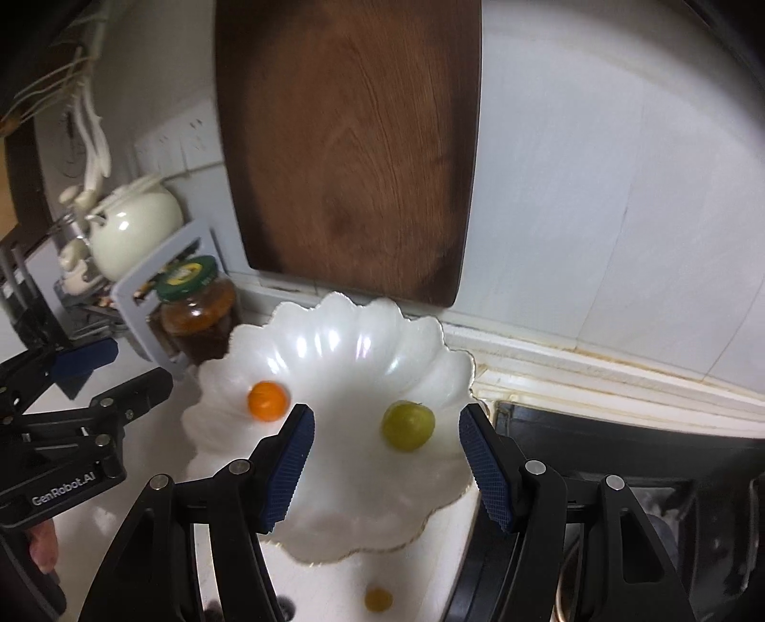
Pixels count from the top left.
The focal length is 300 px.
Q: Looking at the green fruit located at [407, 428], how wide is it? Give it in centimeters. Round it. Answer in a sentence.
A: The estimated width of the green fruit located at [407, 428] is 5 centimeters.
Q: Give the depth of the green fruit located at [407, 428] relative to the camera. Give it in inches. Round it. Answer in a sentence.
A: In this image, the depth of the green fruit located at [407, 428] is roughly 10 inches.
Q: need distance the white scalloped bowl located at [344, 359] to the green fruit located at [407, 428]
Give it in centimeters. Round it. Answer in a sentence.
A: From the white scalloped bowl located at [344, 359] to the green fruit located at [407, 428] it is 13 centimeters.
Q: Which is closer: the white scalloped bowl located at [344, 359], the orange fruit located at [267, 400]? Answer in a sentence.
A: Between the white scalloped bowl located at [344, 359] and the orange fruit located at [267, 400], the lens is nearest to the orange fruit.
